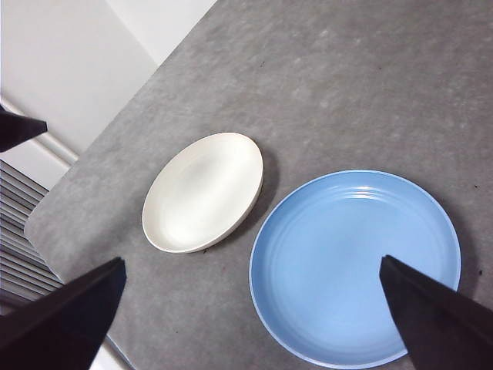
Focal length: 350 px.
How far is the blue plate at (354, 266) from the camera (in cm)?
32.8
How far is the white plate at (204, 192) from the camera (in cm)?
47.4
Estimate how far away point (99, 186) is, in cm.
66.2
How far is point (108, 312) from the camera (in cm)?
11.2
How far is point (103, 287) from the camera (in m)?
0.11
